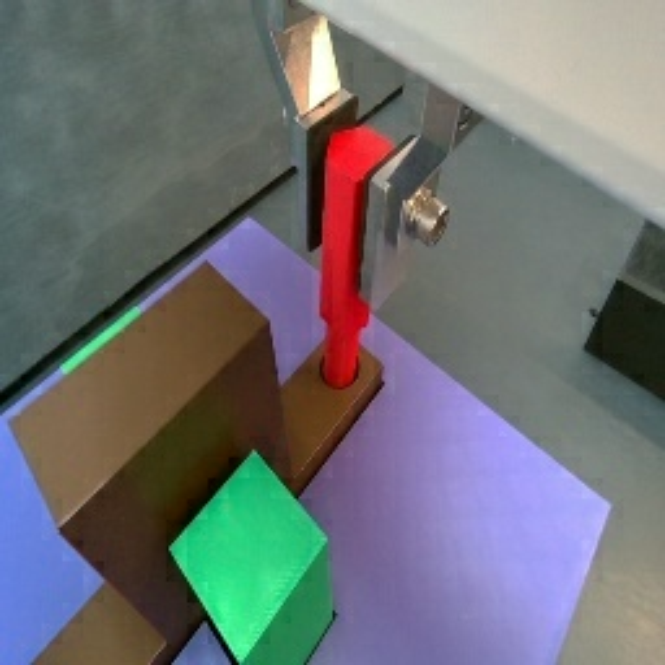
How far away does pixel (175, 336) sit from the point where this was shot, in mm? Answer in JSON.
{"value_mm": 110}

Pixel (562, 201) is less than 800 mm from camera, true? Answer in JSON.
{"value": true}

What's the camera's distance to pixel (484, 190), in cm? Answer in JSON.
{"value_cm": 37.4}

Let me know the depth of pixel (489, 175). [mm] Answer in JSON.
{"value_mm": 386}

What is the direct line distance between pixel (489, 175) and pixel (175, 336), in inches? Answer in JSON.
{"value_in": 14.1}

